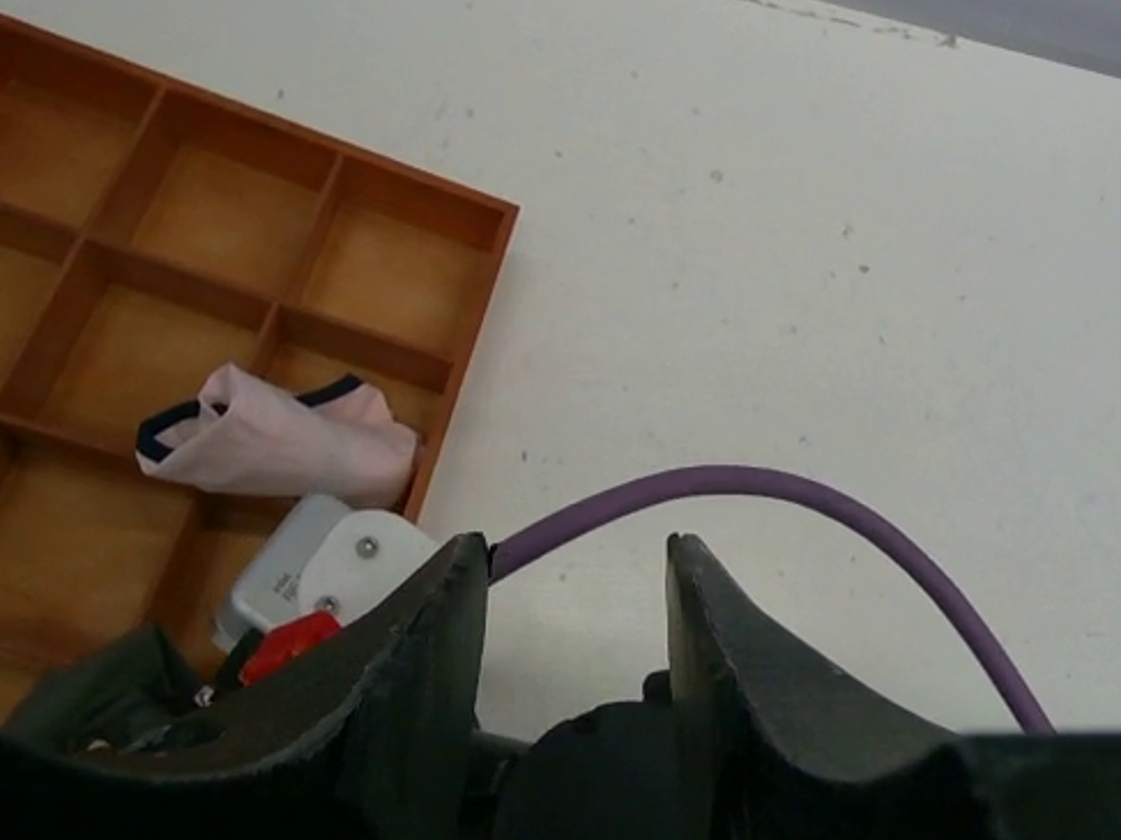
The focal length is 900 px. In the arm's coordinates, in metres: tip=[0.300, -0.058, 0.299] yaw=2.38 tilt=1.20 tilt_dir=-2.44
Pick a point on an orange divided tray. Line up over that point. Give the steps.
Orange divided tray: at (104, 231)
Spot straight below the gripper: (429, 661)
Offset right in the picture ~ -0.163 m
Offset up in the picture ~ 0.184 m
Picture right, in the arm's axes = (cos(yaw), sin(yaw)) = (cos(2.38), sin(2.38)) = (-0.724, 0.690)
Picture up, in the arm's axes = (-sin(yaw), cos(yaw)) = (-0.690, -0.724)
Move = offset right * picture right + offset up * picture up = -0.163 * (-0.724, 0.690) + 0.184 * (-0.690, -0.724) = (-0.009, -0.246) m
New position = tip + move = (0.300, -0.058) + (-0.009, -0.246) = (0.291, -0.304) m
Distance to move = sqrt((-0.009)**2 + (-0.246)**2) = 0.246 m
Lined up already (within 0.02 m)? 0.246 >= 0.02, so no
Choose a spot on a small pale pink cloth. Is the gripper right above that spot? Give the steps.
Small pale pink cloth: at (258, 440)
Spot straight below the gripper: (429, 661)
Offset right in the picture ~ -0.077 m
Offset up in the picture ~ 0.077 m
Picture right, in the arm's axes = (cos(yaw), sin(yaw)) = (cos(2.38), sin(2.38)) = (-0.724, 0.690)
Picture up, in the arm's axes = (-sin(yaw), cos(yaw)) = (-0.690, -0.724)
Move = offset right * picture right + offset up * picture up = -0.077 * (-0.724, 0.690) + 0.077 * (-0.690, -0.724) = (0.003, -0.109) m
New position = tip + move = (0.300, -0.058) + (0.003, -0.109) = (0.303, -0.167) m
Distance to move = sqrt(0.003**2 + (-0.109)**2) = 0.109 m
Lined up (within 0.02 m)? 0.109 >= 0.02, so no
